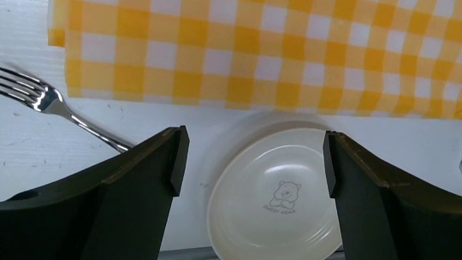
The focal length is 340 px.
> The plate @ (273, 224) is on the left or the right of the end effector?
Right, I think.
> Sideways distance, fingertips to the cloth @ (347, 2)? Round it.
Something like 9 cm to the right.
> How far does the fork sit to either side of the jaws? Round it.
Just about 21 cm to the left.
